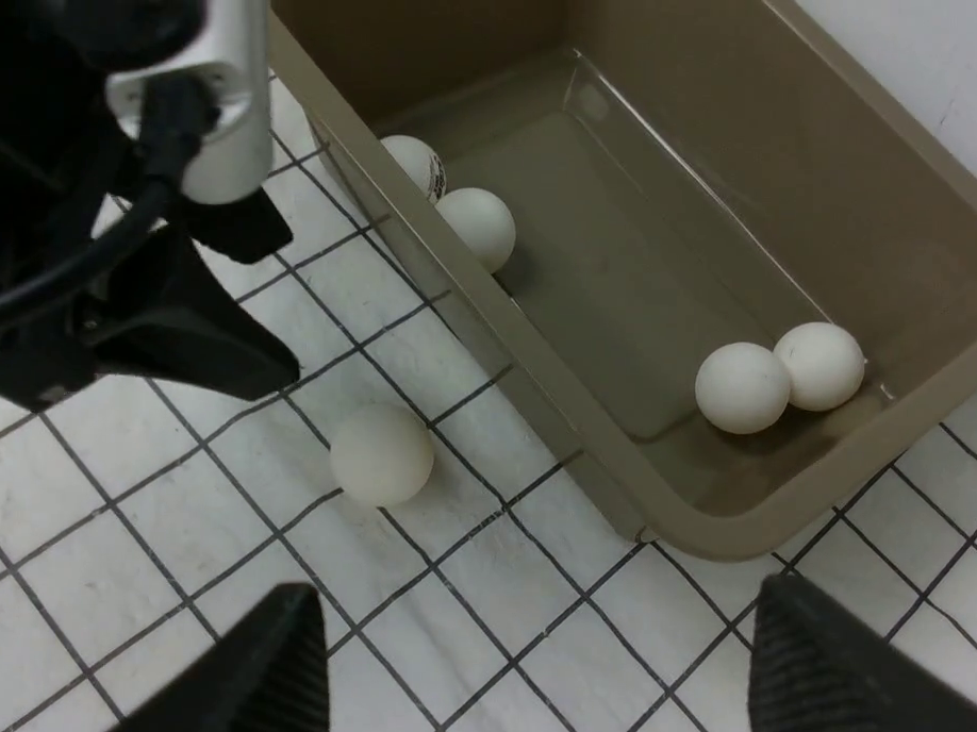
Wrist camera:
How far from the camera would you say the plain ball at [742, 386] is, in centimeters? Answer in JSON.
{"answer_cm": 40.7}
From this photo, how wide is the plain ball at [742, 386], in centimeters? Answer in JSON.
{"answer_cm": 4.0}
